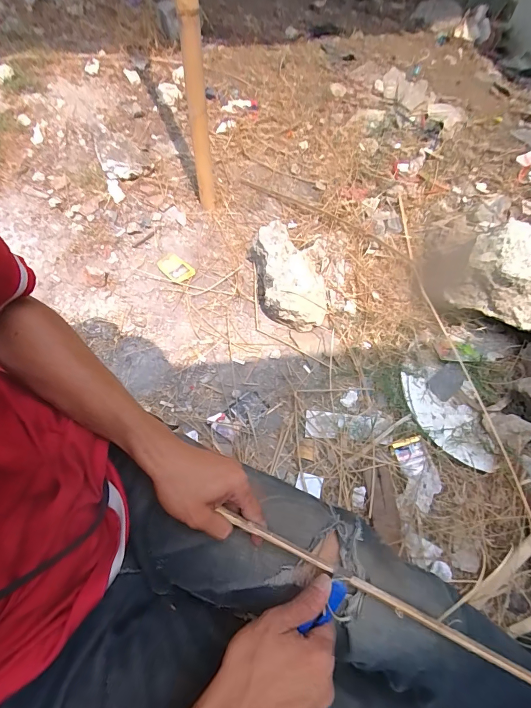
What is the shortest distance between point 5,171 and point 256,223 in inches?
30.70

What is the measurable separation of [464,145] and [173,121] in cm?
102.1

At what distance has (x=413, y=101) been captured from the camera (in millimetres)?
1380

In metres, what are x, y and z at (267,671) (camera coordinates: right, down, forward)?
(0.001, 0.261, 0.291)

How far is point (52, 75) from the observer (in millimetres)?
1244

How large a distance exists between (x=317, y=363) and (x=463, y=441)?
36.3 centimetres

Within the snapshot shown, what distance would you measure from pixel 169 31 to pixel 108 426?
1.691 m

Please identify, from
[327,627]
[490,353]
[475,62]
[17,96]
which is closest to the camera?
[327,627]

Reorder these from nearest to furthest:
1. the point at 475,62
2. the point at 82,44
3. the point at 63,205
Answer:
the point at 63,205, the point at 82,44, the point at 475,62

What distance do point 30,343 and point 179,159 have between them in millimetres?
1000

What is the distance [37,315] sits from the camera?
384 mm

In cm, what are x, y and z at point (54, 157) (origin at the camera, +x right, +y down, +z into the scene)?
(-67.7, -63.0, 114.1)

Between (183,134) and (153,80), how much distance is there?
333 millimetres

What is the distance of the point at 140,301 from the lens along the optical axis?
0.940m

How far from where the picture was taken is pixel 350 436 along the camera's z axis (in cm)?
78.0

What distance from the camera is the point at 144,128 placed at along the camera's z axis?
1224 mm

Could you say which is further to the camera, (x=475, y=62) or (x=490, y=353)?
(x=475, y=62)

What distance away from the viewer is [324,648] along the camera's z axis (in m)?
0.308

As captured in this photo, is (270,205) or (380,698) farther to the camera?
(270,205)

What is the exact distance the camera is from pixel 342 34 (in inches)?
61.96

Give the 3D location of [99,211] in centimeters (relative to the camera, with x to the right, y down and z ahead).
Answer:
(-48.7, -42.0, 104.3)

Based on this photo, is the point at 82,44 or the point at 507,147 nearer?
the point at 507,147

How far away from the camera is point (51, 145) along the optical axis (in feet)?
3.800
